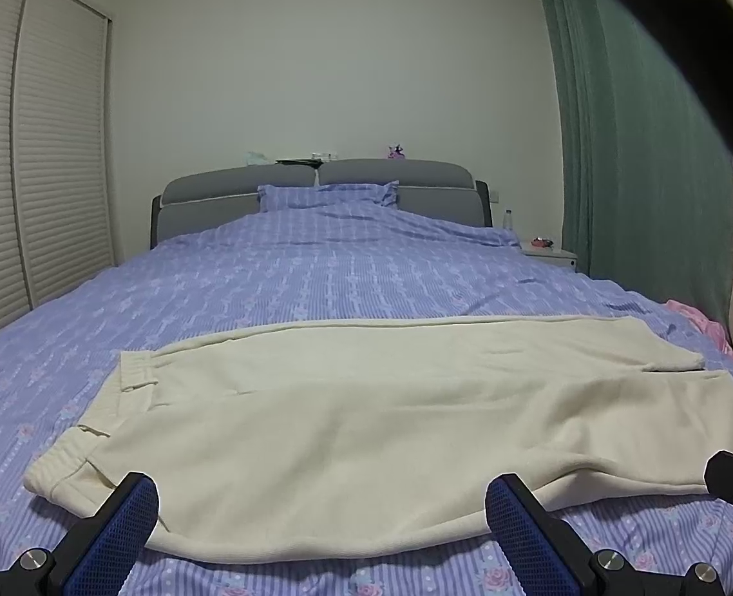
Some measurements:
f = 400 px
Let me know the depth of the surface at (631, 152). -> 1.47 m
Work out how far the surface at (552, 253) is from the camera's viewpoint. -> 2.20 m
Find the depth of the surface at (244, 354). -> 0.50 m
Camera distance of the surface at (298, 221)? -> 1.63 m
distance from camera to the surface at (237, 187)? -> 1.97 m
